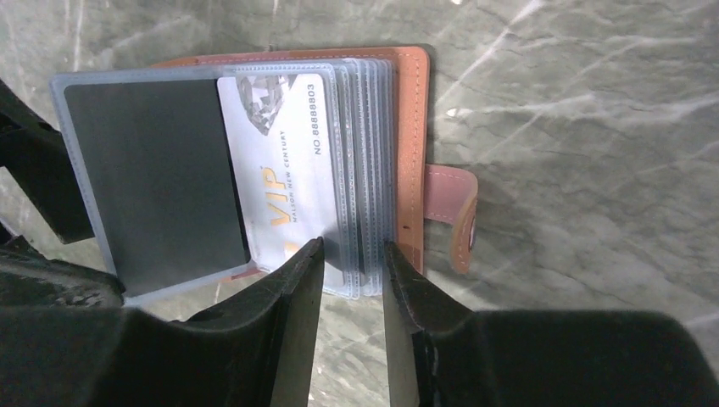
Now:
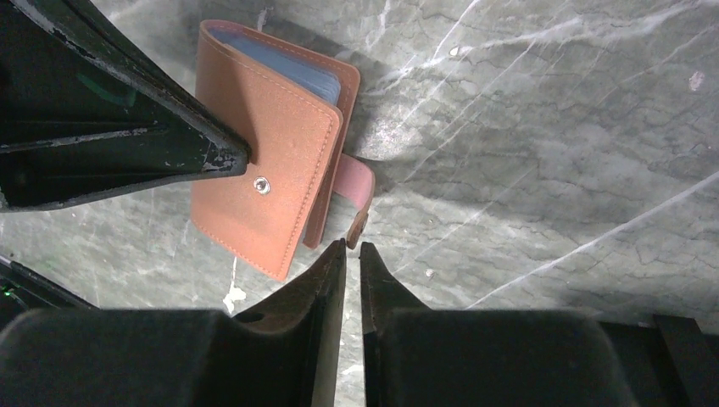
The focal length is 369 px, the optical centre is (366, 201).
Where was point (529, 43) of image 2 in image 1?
[533, 115]
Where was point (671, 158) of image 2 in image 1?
[695, 272]
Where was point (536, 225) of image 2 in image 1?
hidden
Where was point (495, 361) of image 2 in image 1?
on the gripper
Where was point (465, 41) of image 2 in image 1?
[463, 102]
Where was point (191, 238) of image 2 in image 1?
hidden
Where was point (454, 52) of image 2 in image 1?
[451, 112]
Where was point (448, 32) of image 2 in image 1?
[446, 91]
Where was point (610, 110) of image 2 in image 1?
[622, 203]
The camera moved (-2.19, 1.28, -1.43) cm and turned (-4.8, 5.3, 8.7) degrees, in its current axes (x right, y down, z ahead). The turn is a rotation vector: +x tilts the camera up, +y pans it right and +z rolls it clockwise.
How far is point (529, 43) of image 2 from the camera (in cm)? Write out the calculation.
In image 1: (533, 115)
Lens distortion: small
Without the rotation = (533, 115) rotated by (4.8, -5.3, -8.7) degrees = (480, 64)
Shift in x = 480 - 529 = -49 px
Pixels from centre = 480 - 366 = 114 px
Depth = (focal length · move right - pixels from centre · move ahead) / shift = (369 · (-2.19) - 114 · (-1.43)) / (-49) = (-808.11 - (-163.02)) / (-49) = -645.09 / (-49) = 13.2 cm
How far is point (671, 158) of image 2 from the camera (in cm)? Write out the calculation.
In image 1: (695, 272)
Lens distortion: small
Without the rotation = (695, 272) rotated by (4.8, -5.3, -8.7) degrees = (640, 193)
Shift in y = 193 - 158 = 35 px
Pixels from centre = 193 - 201 = -8 px
Depth = (focal length · move down - pixels from centre · move ahead) / shift = (369 · 1.28 - (-8) · (-1.43)) / 35 = (472.32 - 11.44) / 35 = 460.88 / 35 = 13.2 cm
